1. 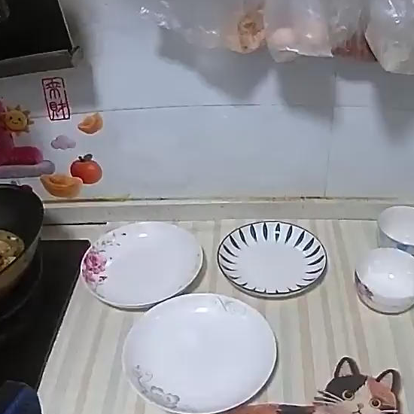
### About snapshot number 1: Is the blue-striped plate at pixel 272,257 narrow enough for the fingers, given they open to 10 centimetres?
no

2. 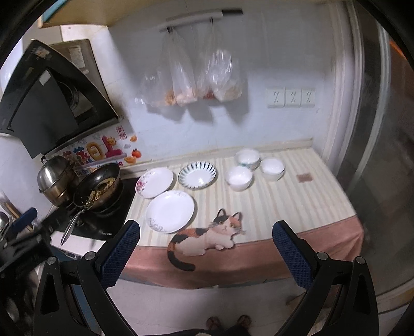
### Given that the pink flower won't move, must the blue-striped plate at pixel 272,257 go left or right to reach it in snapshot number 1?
left

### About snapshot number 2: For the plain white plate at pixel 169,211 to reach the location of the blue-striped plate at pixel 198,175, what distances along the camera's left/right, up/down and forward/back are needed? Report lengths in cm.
right: 11.2 centimetres; up: 14.5 centimetres; forward: 12.1 centimetres

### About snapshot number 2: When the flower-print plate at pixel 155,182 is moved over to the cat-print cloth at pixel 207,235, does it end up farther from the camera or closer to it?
closer

